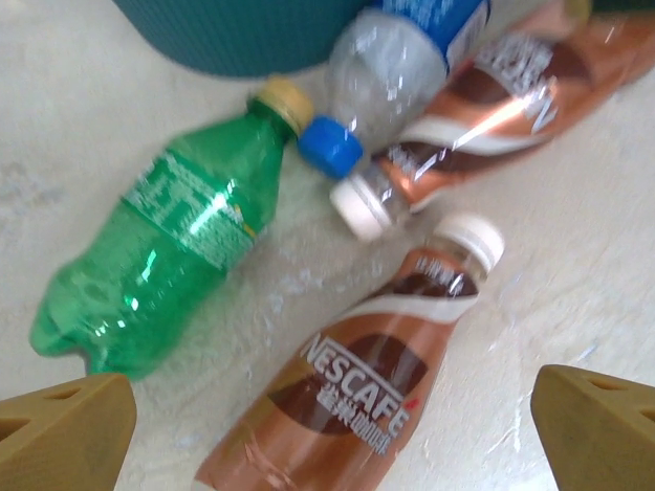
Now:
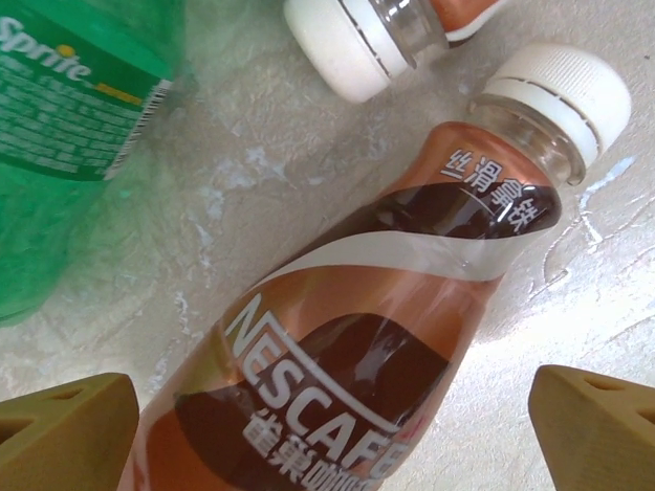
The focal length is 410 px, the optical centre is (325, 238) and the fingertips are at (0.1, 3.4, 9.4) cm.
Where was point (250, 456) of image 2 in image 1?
[321, 411]
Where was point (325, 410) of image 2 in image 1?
[362, 381]
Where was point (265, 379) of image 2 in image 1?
[328, 368]
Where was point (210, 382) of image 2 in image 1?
[293, 378]
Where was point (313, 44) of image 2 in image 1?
[345, 211]
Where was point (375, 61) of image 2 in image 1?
[376, 220]
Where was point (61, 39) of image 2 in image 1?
[237, 204]
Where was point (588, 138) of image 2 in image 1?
[484, 255]
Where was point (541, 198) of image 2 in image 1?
[465, 281]
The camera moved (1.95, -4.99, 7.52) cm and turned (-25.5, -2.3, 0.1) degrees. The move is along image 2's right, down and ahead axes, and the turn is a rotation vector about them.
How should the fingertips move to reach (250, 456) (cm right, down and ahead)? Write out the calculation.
Same point in image 1: (321, 411)
Lens distortion: small
Without the rotation = (321, 411) rotated by (25.5, 2.3, -0.1) degrees = (338, 219)
Shift in y = 219 - 456 = -237 px
Pixels from centre = 219 - 238 = -19 px
Depth = (focal length × move down - pixels from centre × move ahead) / shift = (410 × (-4.99) - (-19) × 7.52) / (-237) = (-2045.9 - (-142.88)) / (-237) = -1903.02 / (-237) = 8.0 cm
Right of the camera = (x - centre x) × depth / focal length = (250 - 325) × 8.0 / 410 = -1.5 cm
Down from the camera = (y - centre y) × depth / focal length = (456 - 238) × 8.0 / 410 = 4.3 cm
From the fingertips = (right, down, depth) - fingertips = (-1.5, 4.3, 8.0) - (0.1, 3.4, 9.4) = (-1.6, 0.9, -1.4) cm
Between the fingers? yes
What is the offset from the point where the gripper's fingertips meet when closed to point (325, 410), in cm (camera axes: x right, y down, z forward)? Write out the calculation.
Same point in image 1: (362, 381)
Lens distortion: small
Without the rotation = (362, 381) rotated by (25.5, 2.3, -0.1) degrees = (377, 193)
Shift in y = 193 - 410 = -217 px
Pixels from centre = 193 - 238 = -45 px
Depth = (focal length × move down - pixels from centre × move ahead) / shift = (410 × (-4.99) - (-45) × 7.52) / (-217) = (-2045.9 - (-338.4)) / (-217) = -1707.5 / (-217) = 7.9 cm
Right of the camera = (x - centre x) × depth / focal length = (325 - 325) × 7.9 / 410 = 0.0 cm
Down from the camera = (y - centre y) × depth / focal length = (410 - 238) × 7.9 / 410 = 3.3 cm
From the fingertips = (right, down, depth) - fingertips = (0.0, 3.3, 7.9) - (0.1, 3.4, 9.4) = (-0.1, -0.1, -1.5) cm
Between the fingers? yes
